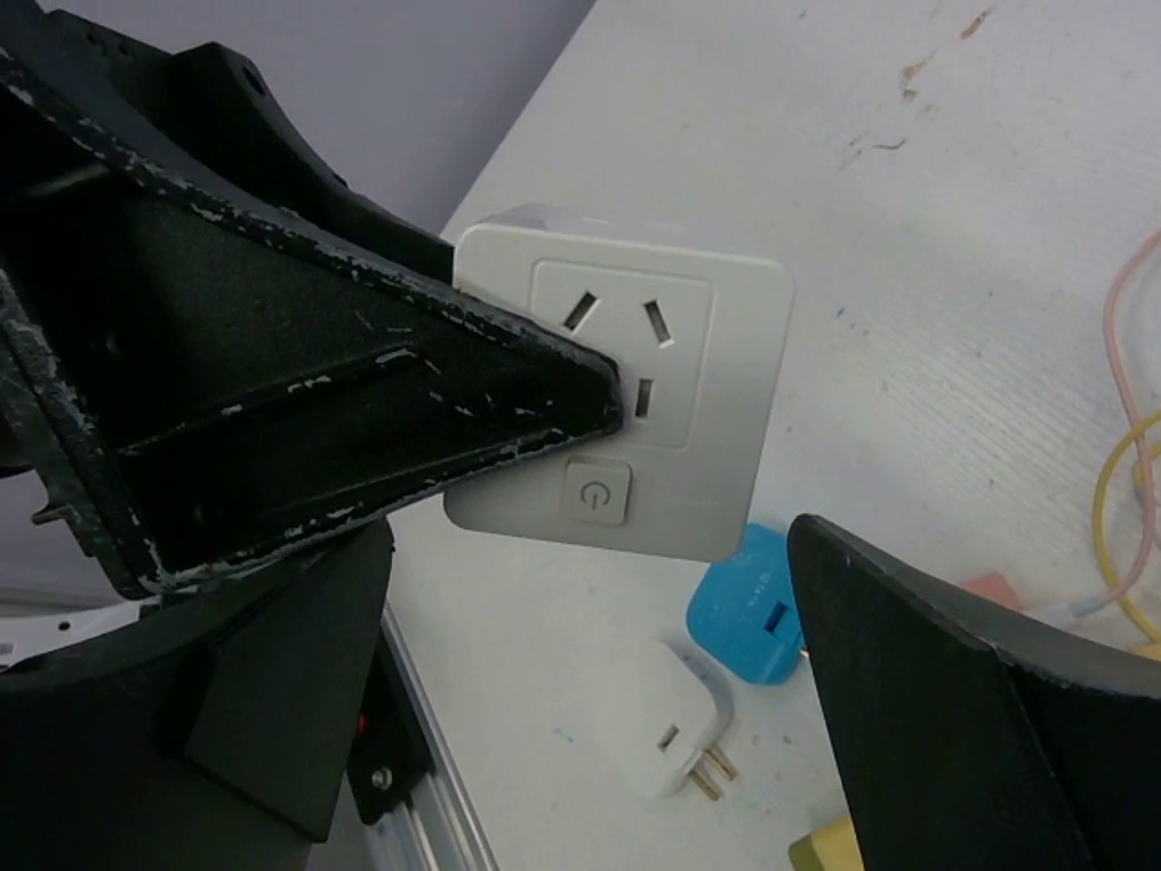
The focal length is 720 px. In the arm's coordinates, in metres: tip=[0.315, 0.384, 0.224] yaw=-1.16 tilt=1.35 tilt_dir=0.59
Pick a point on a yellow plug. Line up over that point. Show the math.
Yellow plug: pixel (831, 844)
Where the gripper would land: (588, 532)
Gap right in the picture ≈ -0.031 m, ignoring height (the point only appears right of the landing spot because of the viewpoint)
Gap up in the picture ≈ -0.075 m
Picture right, in the arm's axes = (cos(yaw), sin(yaw)) = (cos(-1.16), sin(-1.16)) = (0.399, -0.917)
Picture up, in the arm's axes = (-sin(yaw), cos(yaw)) = (0.917, 0.399)
Move = gap right × picture right + gap up × picture up = -0.031 × (0.399, -0.917) + (-0.075) × (0.917, 0.399) = (-0.081, -0.001) m
New position = tip + move = (0.315, 0.384) + (-0.081, -0.001) = (0.234, 0.383) m
Distance to move = √((-0.081)² + (-0.001)²) = 0.081 m
Lined up before the move (within 0.02 m)? 0.081 ≥ 0.02, so no
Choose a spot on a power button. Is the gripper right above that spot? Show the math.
Power button: pixel (594, 498)
Where the gripper would land: (588, 532)
Gap right in the picture ≈ 0.013 m
Gap up in the picture ≈ 0.001 m
Picture right, in the arm's axes = (cos(yaw), sin(yaw)) = (cos(-1.16), sin(-1.16)) = (0.399, -0.917)
Picture up, in the arm's axes = (-sin(yaw), cos(yaw)) = (0.917, 0.399)
Move = gap right × picture right + gap up × picture up = 0.013 × (0.399, -0.917) + 0.001 × (0.917, 0.399) = (0.006, -0.012) m
New position = tip + move = (0.315, 0.384) + (0.006, -0.012) = (0.321, 0.372) m
Distance to move = √(0.006² + (-0.012)²) = 0.013 m
Lined up (within 0.02 m)? 0.013 < 0.02, so yes
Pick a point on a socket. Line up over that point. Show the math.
Socket: pixel (692, 322)
Where the gripper would land: (588, 532)
Gap right in the picture ≈ 0.041 m
Gap up in the picture ≈ 0.025 m
Picture right, in the arm's axes = (cos(yaw), sin(yaw)) = (cos(-1.16), sin(-1.16)) = (0.399, -0.917)
Picture up, in the arm's axes = (-sin(yaw), cos(yaw)) = (0.917, 0.399)
Move = gap right × picture right + gap up × picture up = 0.041 × (0.399, -0.917) + 0.025 × (0.917, 0.399) = (0.039, -0.028) m
New position = tip + move = (0.315, 0.384) + (0.039, -0.028) = (0.354, 0.356) m
Distance to move = √(0.039² + (-0.028)²) = 0.048 m
Lined up before the move (within 0.02 m)? 0.048 ≥ 0.02, so no
